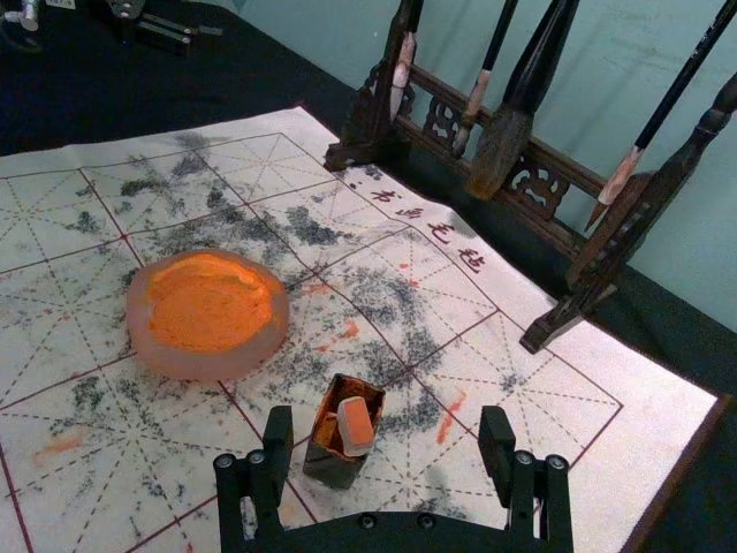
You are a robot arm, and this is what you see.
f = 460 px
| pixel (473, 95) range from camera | 33.1 centimetres |
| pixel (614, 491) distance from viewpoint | 24.5 centimetres |
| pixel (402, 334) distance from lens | 29.9 centimetres |
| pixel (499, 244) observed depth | 39.3 centimetres |
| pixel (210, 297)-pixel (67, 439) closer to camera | pixel (67, 439) |
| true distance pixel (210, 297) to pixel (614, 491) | 25.7 centimetres |
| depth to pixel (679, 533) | 23.5 centimetres |
